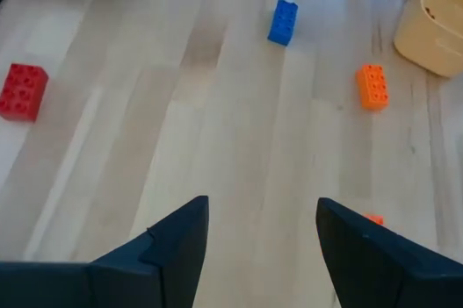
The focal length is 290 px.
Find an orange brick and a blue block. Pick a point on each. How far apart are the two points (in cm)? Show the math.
Orange brick: pixel (371, 79), depth ≈ 41.1 cm
Blue block: pixel (281, 32), depth ≈ 41.5 cm
Difference across the image ≈ 14.7 cm
Depth difference = 41.5 − 41.1 = 0.4 cm
Straight-line distance = √(difference across the image² + depth difference²) = √(14.7² + 0.4²) = 14.7 cm
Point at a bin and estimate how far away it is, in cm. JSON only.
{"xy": [443, 39], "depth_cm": 39.6}
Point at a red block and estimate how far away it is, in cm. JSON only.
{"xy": [19, 101], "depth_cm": 31.2}
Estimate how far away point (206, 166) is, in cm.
34.5
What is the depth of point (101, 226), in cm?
30.2
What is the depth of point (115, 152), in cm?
33.1
